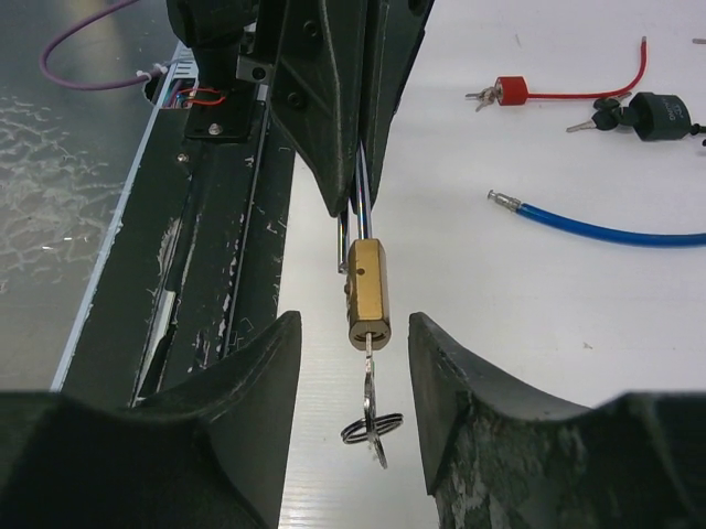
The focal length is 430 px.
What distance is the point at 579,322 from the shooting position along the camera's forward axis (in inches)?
14.78

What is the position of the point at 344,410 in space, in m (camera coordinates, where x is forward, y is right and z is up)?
(0.336, -0.010, -0.110)

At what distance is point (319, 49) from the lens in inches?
6.92

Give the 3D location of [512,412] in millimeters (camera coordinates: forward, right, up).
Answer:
(64, 23, -21)

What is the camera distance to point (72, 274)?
38.8cm

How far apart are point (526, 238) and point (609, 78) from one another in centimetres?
29.3

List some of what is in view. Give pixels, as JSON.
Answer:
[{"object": "key ring", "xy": [372, 429]}]

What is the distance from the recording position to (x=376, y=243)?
0.127 m

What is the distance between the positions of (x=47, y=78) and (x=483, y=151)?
1.749ft

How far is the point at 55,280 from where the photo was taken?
386 millimetres

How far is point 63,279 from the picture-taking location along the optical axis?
386 millimetres

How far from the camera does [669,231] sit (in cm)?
42.6

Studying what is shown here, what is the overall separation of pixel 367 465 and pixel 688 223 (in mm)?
397

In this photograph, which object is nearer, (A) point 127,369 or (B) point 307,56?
(B) point 307,56

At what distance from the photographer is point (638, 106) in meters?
0.490

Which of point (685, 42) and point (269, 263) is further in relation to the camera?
point (685, 42)

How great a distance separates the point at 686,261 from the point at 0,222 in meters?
0.665

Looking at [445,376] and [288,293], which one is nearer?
[445,376]
